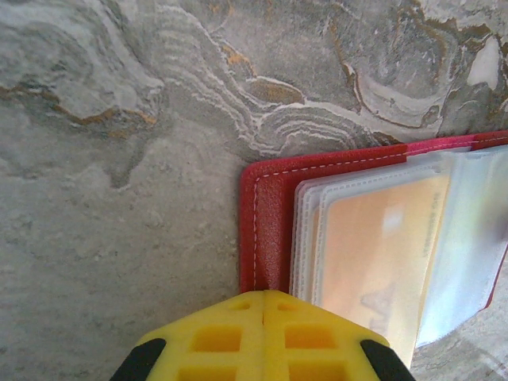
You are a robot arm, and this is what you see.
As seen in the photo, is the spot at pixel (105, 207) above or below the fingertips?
above
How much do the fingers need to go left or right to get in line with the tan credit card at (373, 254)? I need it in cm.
3.4 right
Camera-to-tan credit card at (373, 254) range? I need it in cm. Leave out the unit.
9.6
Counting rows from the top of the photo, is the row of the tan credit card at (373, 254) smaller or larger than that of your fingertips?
smaller
